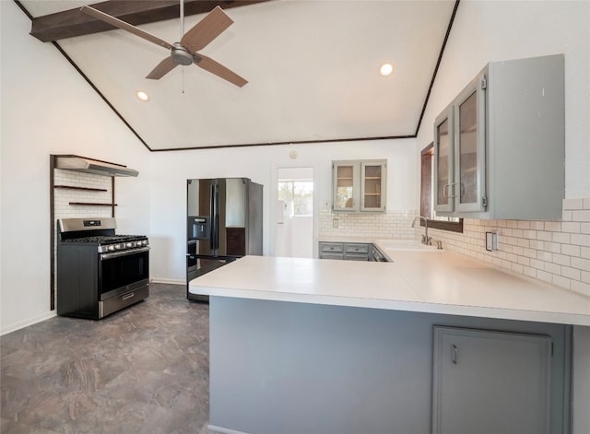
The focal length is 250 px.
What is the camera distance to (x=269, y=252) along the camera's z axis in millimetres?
4316

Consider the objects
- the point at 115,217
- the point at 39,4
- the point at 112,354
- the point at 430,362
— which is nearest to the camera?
the point at 430,362

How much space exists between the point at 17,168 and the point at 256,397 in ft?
11.5

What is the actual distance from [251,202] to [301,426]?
2800 mm

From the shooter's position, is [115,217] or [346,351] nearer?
[346,351]

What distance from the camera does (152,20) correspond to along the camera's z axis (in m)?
2.62

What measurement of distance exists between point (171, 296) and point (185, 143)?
8.49 feet

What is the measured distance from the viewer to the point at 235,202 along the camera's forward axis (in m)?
3.58

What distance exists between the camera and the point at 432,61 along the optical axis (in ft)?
9.17

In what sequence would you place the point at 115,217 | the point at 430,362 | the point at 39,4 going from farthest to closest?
the point at 115,217 > the point at 39,4 > the point at 430,362

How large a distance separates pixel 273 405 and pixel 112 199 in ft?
13.1

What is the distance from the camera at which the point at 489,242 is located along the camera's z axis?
174 centimetres

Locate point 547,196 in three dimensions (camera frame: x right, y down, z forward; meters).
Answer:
(1.16, -0.09, 1.17)

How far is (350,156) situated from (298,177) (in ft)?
7.82

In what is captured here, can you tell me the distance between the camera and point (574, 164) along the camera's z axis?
43.1 inches

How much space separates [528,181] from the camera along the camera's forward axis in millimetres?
1180

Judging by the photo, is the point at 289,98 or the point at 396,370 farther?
the point at 289,98

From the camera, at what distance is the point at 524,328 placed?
114cm

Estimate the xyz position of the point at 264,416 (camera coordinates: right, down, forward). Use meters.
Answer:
(-0.17, 1.10, 1.40)

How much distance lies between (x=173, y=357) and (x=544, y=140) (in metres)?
2.96

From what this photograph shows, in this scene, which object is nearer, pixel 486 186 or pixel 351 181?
pixel 486 186

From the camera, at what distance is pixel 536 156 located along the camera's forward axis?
1.17 meters

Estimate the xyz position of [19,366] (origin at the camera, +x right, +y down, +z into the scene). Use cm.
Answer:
(-230, 125, 212)
